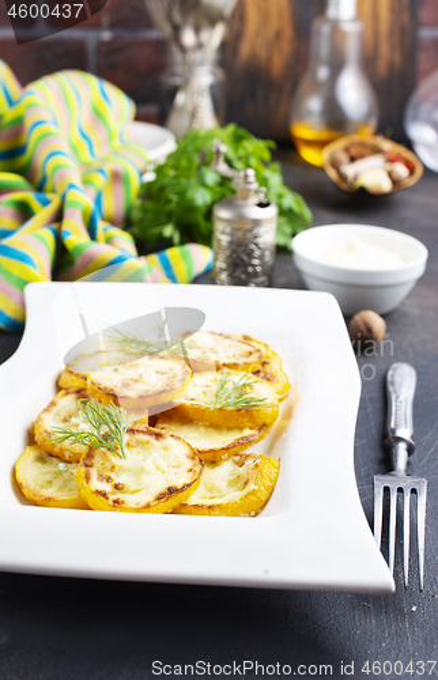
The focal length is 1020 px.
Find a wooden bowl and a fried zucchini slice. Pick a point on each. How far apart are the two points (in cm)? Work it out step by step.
Wooden bowl: at (376, 144), depth ≈ 104.7 cm
Fried zucchini slice: at (140, 473), depth ≈ 58.7 cm
Offset in the image plane ≈ 34.7 cm
Depth offset = 104.7 − 58.7 = 46.0 cm
Total distance = √(offset in the image plane² + depth offset²) = √(34.7² + 46.0²) = 57.6 cm
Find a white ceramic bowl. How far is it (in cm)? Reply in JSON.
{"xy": [359, 280], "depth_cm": 79.0}
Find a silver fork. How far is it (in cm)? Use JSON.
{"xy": [399, 467], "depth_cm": 63.6}
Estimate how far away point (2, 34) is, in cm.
115.0
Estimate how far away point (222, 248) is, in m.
0.835
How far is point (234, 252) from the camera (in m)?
0.830
